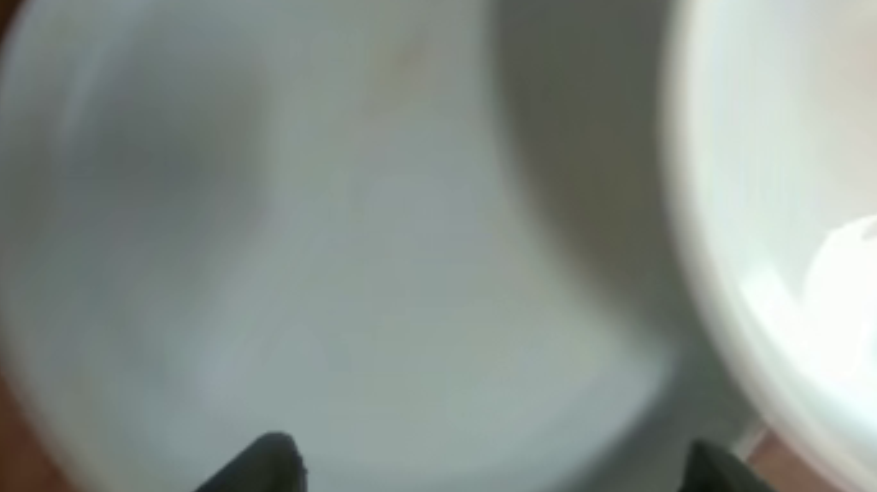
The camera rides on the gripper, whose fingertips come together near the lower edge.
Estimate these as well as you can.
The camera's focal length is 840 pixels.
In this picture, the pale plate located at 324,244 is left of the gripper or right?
left
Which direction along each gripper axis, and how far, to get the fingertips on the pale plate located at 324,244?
left by 0.040 m / down by 0.031 m / forward by 0.109 m
